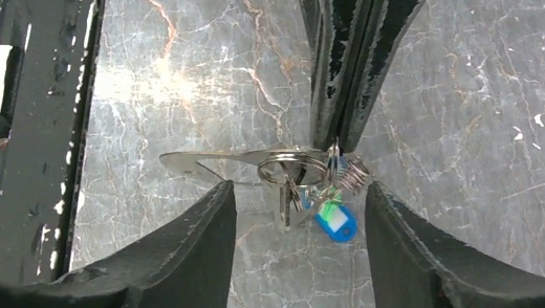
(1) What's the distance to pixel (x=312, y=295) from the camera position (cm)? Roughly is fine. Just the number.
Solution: 32
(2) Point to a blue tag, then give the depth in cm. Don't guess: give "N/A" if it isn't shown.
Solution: (x=340, y=224), 32 cm
